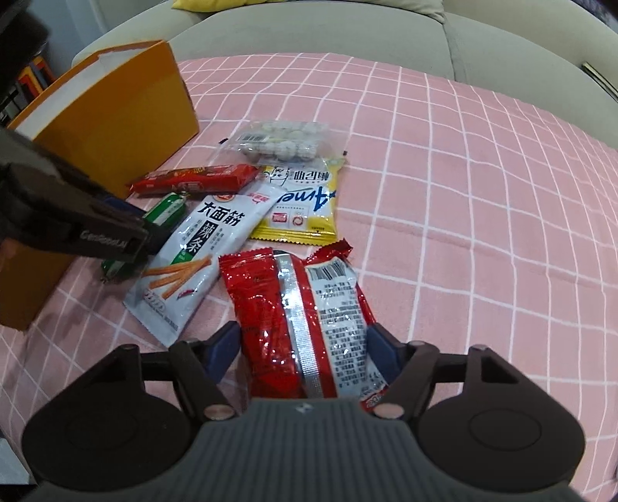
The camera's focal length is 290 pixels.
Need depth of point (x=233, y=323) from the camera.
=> about 12.7 centimetres
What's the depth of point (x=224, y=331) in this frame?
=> about 11.6 centimetres
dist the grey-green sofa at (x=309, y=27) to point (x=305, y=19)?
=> about 5.8 centimetres
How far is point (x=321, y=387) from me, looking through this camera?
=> about 11.7 centimetres
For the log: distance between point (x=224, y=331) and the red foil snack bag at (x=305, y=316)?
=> about 3.7 centimetres
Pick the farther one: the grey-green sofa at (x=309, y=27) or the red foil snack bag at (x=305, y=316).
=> the grey-green sofa
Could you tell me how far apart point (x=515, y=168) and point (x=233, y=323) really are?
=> about 28.5 centimetres
